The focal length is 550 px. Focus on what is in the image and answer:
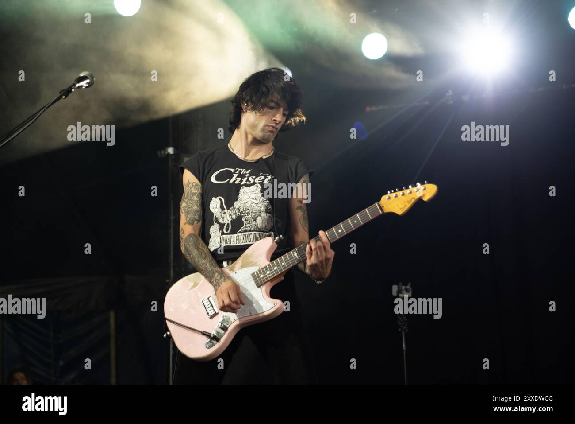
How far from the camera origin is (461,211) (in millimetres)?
5312

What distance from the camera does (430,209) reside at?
5.45 meters

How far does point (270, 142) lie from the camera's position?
3.69 m

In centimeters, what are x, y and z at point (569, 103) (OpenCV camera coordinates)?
(257, -99, 498)

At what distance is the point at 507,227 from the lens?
199 inches

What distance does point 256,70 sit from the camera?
5.10m

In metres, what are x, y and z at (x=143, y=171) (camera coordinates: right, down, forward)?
(-1.46, -0.41, 5.53)

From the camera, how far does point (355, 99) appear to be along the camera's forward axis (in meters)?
5.49

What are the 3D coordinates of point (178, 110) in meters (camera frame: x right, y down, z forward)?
(-1.02, -0.95, 5.11)

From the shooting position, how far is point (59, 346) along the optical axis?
16.8 ft

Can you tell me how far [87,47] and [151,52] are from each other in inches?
23.6

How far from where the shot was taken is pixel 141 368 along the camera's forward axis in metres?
5.30

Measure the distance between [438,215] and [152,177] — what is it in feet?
9.48

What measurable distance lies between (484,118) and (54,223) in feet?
13.7

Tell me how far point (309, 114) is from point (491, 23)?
185cm

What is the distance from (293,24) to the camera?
5188 mm

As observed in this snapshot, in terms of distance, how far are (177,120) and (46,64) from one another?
1303 millimetres

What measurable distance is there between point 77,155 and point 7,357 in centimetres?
196
